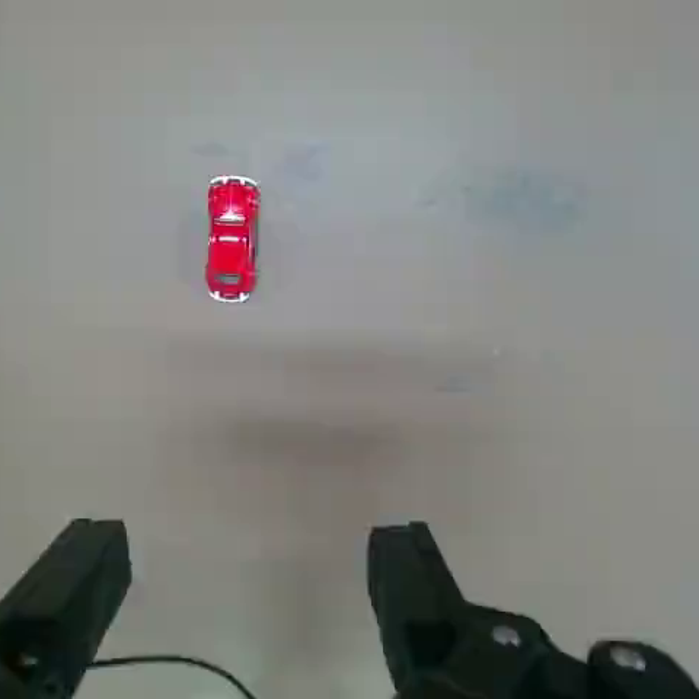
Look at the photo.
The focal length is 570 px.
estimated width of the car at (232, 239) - 0.044 m.
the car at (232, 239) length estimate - 0.116 m.
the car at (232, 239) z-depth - 0.510 m.
